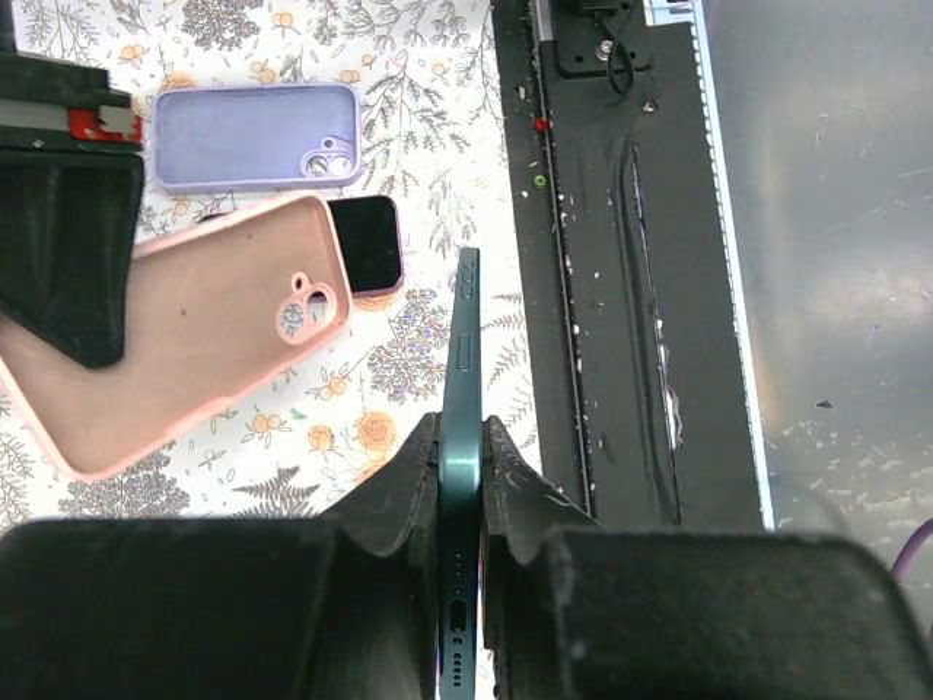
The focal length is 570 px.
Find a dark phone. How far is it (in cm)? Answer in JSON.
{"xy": [365, 219], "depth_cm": 40.9}
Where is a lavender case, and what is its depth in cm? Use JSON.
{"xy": [270, 137], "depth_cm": 41.9}
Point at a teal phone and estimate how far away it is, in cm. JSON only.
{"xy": [461, 419], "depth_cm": 11.0}
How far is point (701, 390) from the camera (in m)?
0.411
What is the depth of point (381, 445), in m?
0.405
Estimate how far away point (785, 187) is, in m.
0.427
